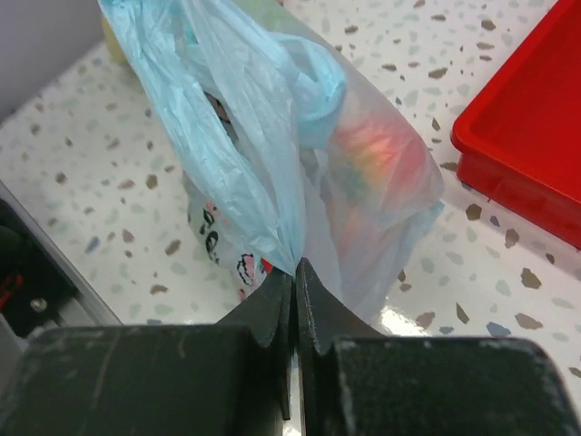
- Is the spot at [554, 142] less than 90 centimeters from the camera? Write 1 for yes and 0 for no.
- 1
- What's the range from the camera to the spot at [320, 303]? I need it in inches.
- I'd say 3.7 inches.
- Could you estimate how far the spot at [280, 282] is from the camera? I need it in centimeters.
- The depth is 11.2 centimeters.
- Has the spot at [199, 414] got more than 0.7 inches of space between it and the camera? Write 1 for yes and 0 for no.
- 1
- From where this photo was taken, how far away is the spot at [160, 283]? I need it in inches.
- Estimated at 14.7 inches.
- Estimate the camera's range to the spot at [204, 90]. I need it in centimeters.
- 13.0 centimeters or so.
